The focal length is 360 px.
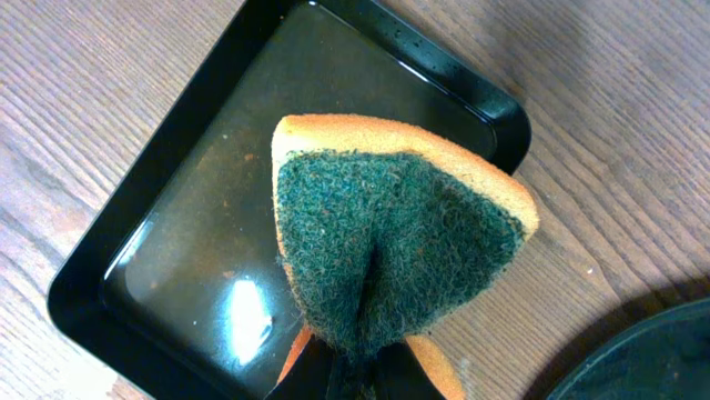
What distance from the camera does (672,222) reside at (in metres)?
0.249

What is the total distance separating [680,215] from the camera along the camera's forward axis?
24.9 centimetres

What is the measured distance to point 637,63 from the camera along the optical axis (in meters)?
0.249

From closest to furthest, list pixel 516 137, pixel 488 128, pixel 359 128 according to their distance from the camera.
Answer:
1. pixel 359 128
2. pixel 516 137
3. pixel 488 128

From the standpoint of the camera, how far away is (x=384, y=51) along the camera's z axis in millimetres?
249

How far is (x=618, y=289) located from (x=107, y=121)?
1.260 ft

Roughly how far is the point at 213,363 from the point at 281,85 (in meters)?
0.204

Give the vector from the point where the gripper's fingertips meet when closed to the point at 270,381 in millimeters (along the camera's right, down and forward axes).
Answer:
(-62, 95, 160)

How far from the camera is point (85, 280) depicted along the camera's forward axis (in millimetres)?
238

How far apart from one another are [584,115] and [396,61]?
0.448 ft

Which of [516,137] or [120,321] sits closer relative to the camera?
[516,137]

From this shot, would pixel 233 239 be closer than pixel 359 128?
No

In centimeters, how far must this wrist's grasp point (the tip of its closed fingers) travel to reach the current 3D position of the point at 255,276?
17.5

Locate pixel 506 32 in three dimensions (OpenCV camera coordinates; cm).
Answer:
(10.4, -11.7, 25.1)

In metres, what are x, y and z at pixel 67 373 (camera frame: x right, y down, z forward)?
(-0.213, 0.127, 0.261)

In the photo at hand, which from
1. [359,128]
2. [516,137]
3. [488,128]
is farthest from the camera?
[488,128]

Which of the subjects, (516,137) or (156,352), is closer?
(516,137)

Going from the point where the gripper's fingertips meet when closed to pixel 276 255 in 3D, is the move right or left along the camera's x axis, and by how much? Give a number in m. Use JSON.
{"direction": "left", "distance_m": 0.056}

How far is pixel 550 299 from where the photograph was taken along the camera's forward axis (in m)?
0.252

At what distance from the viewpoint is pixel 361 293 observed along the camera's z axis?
0.254 ft

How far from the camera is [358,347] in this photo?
0.076 metres

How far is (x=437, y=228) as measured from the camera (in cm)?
7.1

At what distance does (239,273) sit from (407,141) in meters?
0.216

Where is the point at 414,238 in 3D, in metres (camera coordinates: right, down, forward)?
(0.011, 0.008, 0.073)

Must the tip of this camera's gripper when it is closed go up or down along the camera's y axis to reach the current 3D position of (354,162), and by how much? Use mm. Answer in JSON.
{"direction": "up", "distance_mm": 41}

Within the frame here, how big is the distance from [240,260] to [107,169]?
118 millimetres

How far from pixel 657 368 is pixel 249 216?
301 millimetres
